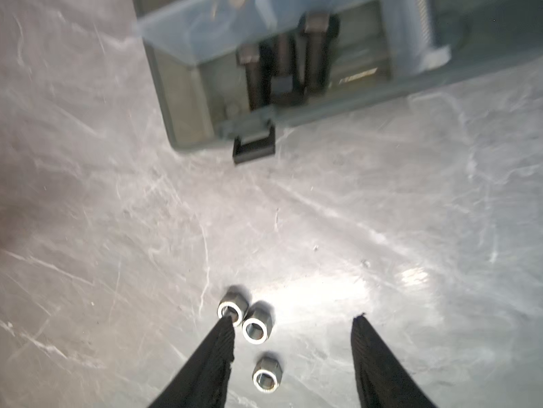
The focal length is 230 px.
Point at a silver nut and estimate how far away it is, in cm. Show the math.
Pixel: (266, 374)
Endpoints: (253, 370), (281, 380)
Size in pixels = √((281 − 253)² + (380 − 370)²) = 30 px
Real size ≈ 2.6 cm
Depth = focal length × real size ÷ size in pixels = 230 × 2.6 ÷ 30 = 19.9 cm
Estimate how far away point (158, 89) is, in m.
0.143
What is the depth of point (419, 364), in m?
0.190
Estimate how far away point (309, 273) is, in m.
0.196
